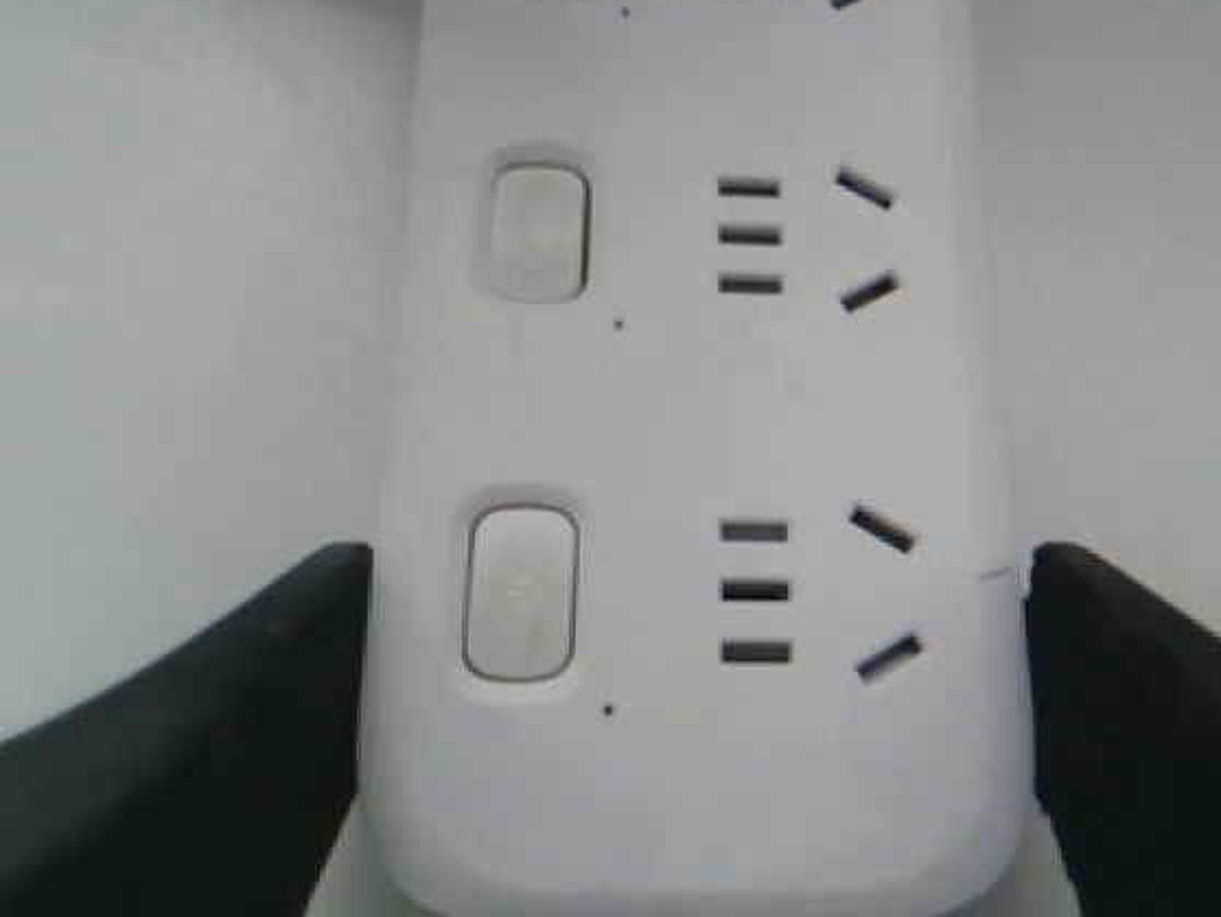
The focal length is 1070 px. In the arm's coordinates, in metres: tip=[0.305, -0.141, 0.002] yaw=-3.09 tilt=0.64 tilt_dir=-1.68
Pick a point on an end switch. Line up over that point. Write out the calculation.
End switch: pixel (521, 589)
Spot straight below the gripper: (711, 665)
Error right in the picture ~ -0.021 m
Error up in the picture ~ 0.007 m
Picture right, in the arm's axes = (cos(yaw), sin(yaw)) = (cos(-3.09), sin(-3.09)) = (-0.999, -0.052)
Picture up, in the arm's axes = (-sin(yaw), cos(yaw)) = (0.052, -0.999)
Move = error right * picture right + error up * picture up = -0.021 * (-0.999, -0.052) + 0.007 * (0.052, -0.999) = (0.021, -0.006) m
New position = tip + move = (0.305, -0.141) + (0.021, -0.006) = (0.326, -0.147) m
Length of the move = sqrt(0.021**2 + (-0.006)**2) = 0.022 m
Lined up to begin with (within 0.02 m)? 0.022 >= 0.02, so no
